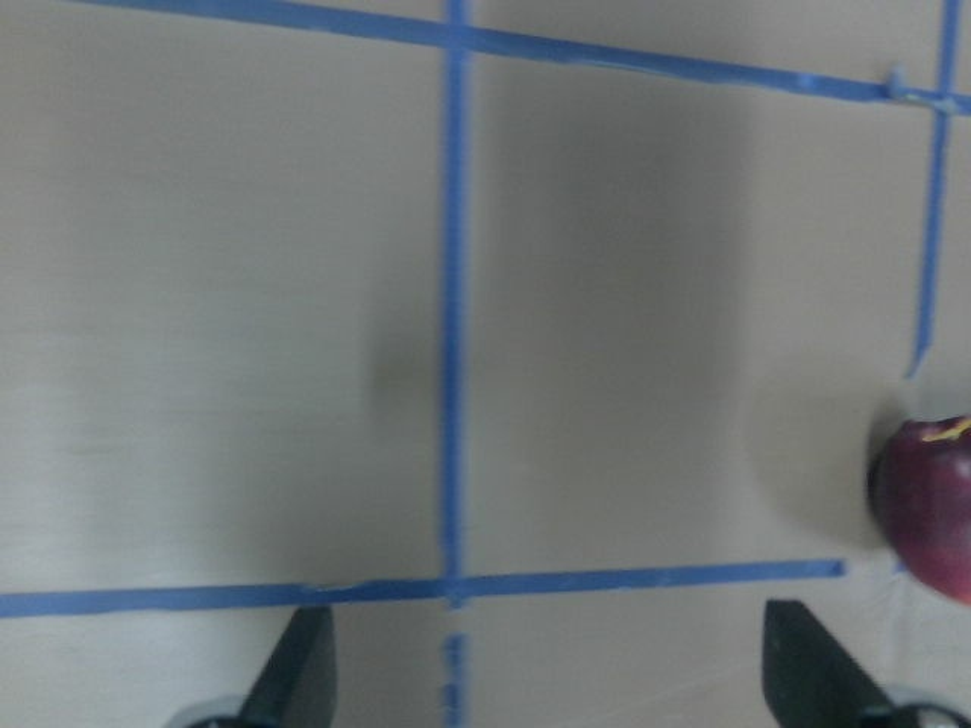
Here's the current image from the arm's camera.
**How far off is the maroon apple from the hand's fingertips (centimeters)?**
25.7 centimeters

